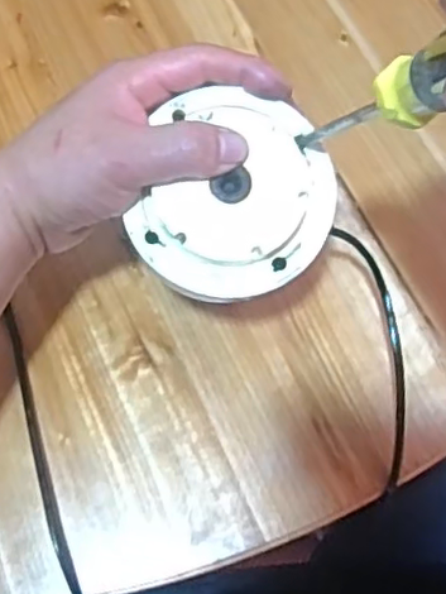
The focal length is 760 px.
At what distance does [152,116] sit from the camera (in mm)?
366

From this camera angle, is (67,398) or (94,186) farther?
(67,398)

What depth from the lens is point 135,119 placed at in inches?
13.96

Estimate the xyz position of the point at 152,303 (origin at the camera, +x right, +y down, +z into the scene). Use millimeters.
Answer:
(-44, 3, 474)

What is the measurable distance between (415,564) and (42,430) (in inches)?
11.10

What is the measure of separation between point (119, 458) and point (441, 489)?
26.8cm

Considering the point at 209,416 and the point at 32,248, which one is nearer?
the point at 32,248

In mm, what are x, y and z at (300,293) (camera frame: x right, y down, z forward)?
(48, -4, 479)

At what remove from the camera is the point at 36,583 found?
1.411 feet

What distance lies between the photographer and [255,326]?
473 millimetres

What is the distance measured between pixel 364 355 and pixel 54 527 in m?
0.201

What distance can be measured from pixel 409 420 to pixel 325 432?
0.049 meters

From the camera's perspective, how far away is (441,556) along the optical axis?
570 mm

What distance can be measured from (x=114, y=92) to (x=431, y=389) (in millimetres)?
255

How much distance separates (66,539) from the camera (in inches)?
17.08

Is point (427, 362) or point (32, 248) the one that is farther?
point (427, 362)

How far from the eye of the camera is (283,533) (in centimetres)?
44.0

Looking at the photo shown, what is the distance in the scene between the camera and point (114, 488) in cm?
44.4

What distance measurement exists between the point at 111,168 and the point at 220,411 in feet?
0.587

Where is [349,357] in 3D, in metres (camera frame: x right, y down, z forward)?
(0.075, 0.034, 0.467)

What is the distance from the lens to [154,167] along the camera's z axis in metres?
0.338
